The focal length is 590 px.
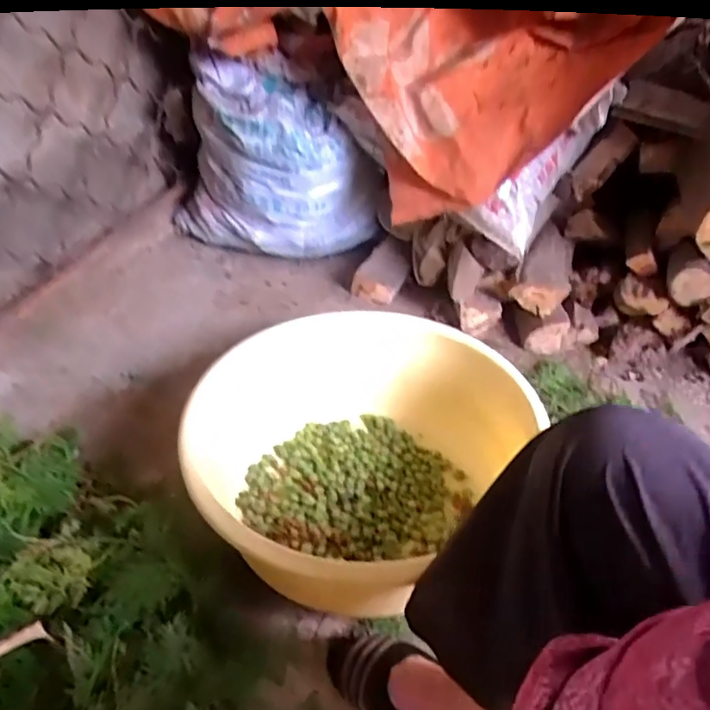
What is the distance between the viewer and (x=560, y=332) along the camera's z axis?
41.77 inches

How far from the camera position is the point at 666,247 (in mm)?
1090

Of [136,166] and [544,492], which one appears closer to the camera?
[544,492]

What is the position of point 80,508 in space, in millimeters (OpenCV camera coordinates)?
(-365, 204, 785)

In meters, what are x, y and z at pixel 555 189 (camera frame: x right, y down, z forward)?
(0.340, -0.280, 1.004)

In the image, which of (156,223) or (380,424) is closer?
(380,424)

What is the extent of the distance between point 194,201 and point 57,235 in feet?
1.113

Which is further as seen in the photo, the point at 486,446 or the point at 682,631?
the point at 486,446

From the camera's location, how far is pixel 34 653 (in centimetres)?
60.1

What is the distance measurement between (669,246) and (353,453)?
0.705m

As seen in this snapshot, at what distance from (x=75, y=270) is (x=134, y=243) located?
15.9 cm

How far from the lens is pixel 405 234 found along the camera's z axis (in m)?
1.274

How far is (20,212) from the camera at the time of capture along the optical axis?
41.31 inches

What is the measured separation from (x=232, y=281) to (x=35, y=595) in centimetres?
76.6

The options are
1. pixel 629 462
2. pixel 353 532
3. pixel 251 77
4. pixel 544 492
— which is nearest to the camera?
pixel 629 462

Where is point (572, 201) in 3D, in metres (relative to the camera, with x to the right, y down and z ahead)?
(0.398, -0.281, 1.080)

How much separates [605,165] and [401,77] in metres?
0.410

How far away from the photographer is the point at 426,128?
101.4 cm

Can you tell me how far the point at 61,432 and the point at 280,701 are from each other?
19.37 inches

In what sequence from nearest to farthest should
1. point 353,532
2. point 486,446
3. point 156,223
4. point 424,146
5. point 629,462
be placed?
point 629,462 < point 353,532 < point 486,446 < point 424,146 < point 156,223

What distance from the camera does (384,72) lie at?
1.035m

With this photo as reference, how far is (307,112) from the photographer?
3.755 ft

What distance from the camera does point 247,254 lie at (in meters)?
1.319
